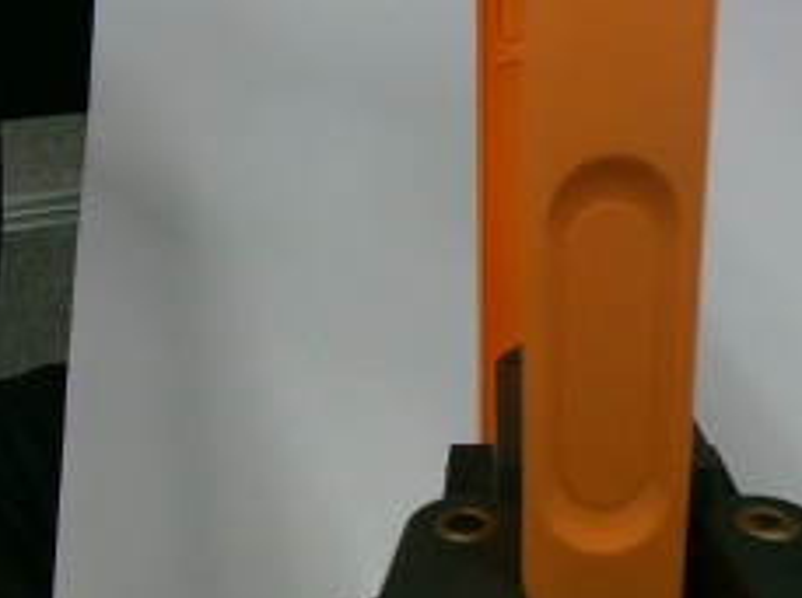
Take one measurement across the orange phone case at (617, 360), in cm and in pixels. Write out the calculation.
True size ≈ 1.3 cm
Edges: (523, 360), (691, 360)
Size in the image = 691 − 523 = 168 px
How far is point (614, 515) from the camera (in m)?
0.061
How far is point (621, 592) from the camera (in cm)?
6.2
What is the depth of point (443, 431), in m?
0.222
